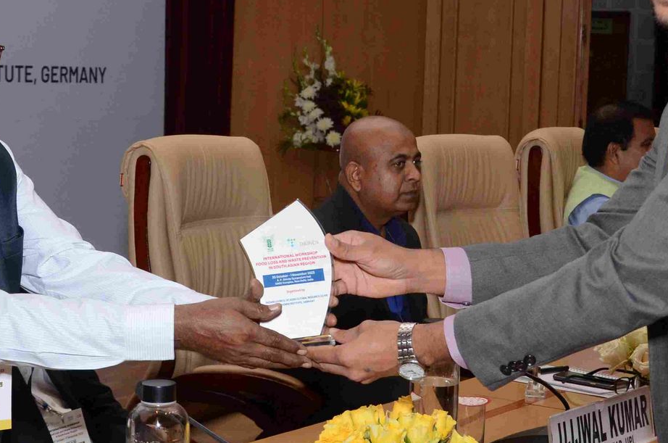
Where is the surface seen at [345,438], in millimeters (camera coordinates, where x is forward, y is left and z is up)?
(1574, -14, -270)

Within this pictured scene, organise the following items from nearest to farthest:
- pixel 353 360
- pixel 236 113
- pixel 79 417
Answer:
pixel 353 360, pixel 79 417, pixel 236 113

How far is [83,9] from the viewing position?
6.47 m

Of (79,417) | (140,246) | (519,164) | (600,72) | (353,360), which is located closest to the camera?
(353,360)

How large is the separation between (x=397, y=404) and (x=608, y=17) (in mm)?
8964

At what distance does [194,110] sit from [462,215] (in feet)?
11.4

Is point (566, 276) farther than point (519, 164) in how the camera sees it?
No

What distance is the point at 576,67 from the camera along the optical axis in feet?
30.2

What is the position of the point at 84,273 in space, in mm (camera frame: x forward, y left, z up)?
(2369, 473, -98)

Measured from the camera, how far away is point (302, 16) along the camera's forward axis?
8.38m

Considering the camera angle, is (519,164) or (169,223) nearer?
(169,223)

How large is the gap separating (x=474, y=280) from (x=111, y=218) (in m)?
4.98

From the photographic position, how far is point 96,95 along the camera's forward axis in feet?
21.6

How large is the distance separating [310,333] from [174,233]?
126 cm

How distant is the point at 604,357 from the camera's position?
2.72m

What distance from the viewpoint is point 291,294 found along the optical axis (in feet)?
6.93

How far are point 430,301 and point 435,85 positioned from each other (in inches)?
215

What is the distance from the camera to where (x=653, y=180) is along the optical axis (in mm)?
1890

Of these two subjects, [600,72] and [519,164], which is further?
[600,72]

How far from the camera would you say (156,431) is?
1551 millimetres

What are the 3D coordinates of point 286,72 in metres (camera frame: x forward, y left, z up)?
(8.33, 0.32, 1.00)

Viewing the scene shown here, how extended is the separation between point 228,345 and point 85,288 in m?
0.43

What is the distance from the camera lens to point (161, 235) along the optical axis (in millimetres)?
3289
